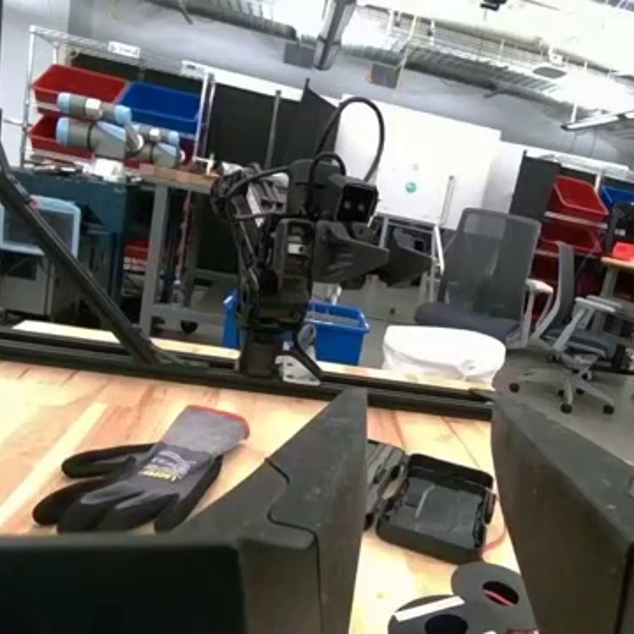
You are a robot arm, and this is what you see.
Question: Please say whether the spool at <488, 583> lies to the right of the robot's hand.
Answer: Yes.

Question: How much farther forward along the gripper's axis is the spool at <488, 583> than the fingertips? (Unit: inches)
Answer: 8.3 in.

